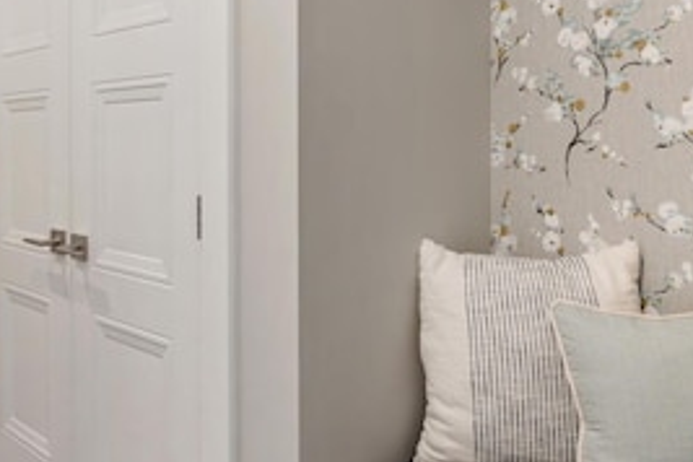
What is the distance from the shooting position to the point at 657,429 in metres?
1.32

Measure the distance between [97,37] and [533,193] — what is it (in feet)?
3.52

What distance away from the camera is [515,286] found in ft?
4.99

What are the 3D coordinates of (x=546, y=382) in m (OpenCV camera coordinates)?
(0.36, 0.27, 1.49)

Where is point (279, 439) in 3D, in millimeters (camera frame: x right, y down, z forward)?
(-124, 366, 1427)

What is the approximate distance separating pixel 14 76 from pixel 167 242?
899mm

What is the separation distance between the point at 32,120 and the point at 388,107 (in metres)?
1.13

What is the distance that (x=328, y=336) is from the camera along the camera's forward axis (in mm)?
1421

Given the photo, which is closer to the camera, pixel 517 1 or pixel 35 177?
pixel 517 1

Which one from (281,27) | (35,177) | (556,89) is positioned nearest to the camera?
(281,27)

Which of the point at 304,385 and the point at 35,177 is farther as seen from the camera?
the point at 35,177

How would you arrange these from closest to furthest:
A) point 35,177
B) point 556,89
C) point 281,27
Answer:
1. point 281,27
2. point 556,89
3. point 35,177

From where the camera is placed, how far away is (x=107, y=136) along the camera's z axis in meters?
1.78

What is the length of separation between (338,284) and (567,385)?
1.51 ft

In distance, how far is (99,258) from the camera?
1832 mm

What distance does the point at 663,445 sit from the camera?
132 cm

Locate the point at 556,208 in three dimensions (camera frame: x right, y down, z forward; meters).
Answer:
(0.45, -0.05, 1.69)

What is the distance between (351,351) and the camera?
147 cm

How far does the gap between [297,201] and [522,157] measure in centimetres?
63

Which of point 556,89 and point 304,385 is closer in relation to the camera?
point 304,385

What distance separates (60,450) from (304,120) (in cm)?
122

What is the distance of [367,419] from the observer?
1.52 meters

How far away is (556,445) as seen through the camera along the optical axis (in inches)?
58.3
